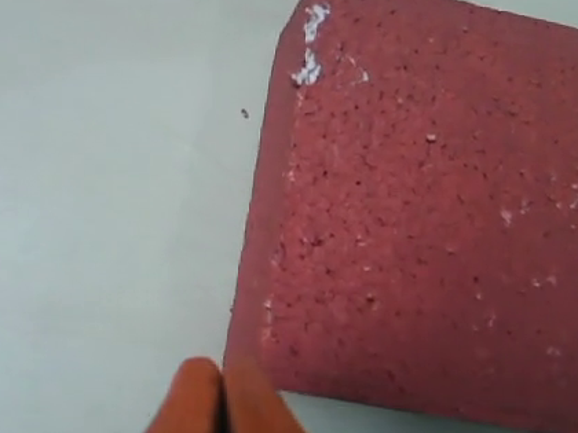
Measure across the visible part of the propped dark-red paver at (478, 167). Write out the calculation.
Actual span ~ 11.8 cm
Edge pixels: (437, 414), (505, 13)
Apparent span = sqrt((505 - 437)**2 + (414 - 13)**2) = 407 px
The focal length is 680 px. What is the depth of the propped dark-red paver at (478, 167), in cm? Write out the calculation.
Depth = focal length * actual span / apparent span = 680 * 11.8 / 407 = 19.7 cm
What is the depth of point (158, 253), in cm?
22.7
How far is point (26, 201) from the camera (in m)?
0.223
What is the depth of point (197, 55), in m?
0.241
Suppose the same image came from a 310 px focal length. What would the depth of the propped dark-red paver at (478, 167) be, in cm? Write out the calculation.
Depth = focal length * actual span / apparent span = 310 * 11.8 / 407 = 9.0 cm
